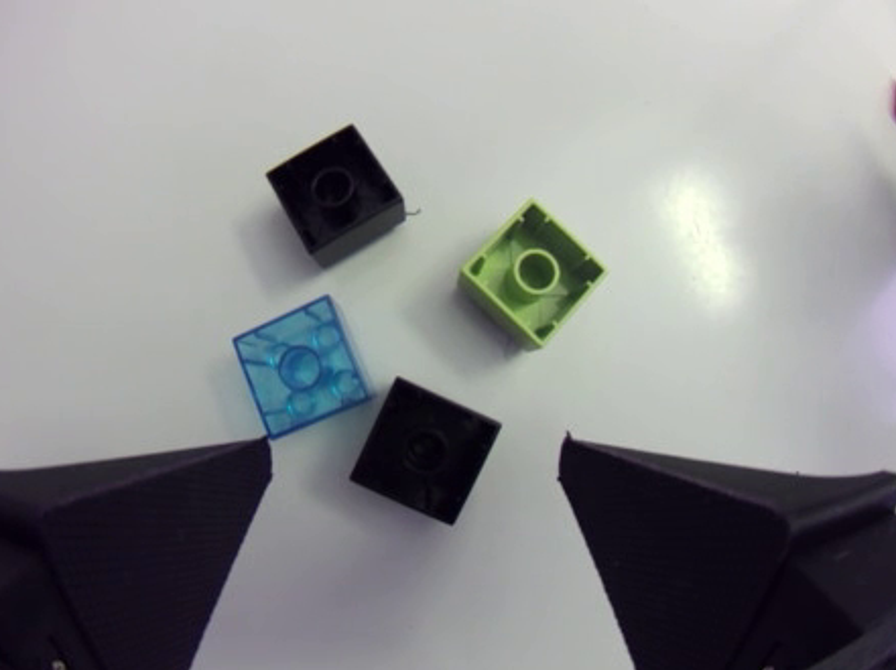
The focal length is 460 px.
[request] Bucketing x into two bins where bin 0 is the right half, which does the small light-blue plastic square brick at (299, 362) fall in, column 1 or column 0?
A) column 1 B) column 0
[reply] A
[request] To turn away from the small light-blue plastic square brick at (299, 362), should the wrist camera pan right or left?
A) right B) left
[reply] A
